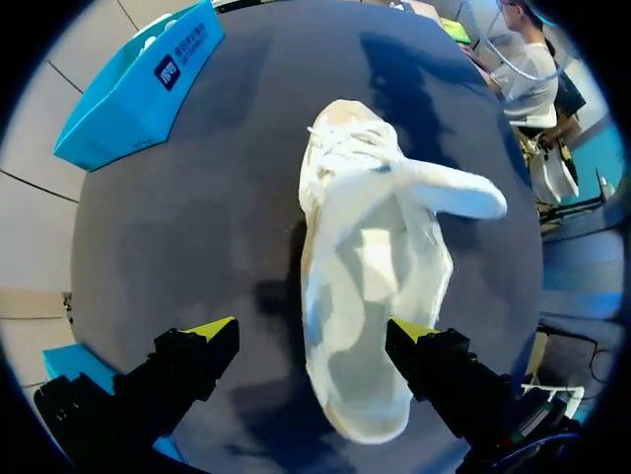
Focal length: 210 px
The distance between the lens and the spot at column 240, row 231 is 8 in.
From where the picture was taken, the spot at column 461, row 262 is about 8 in away.
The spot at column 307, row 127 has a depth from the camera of 9 in.
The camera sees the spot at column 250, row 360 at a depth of 8 in.
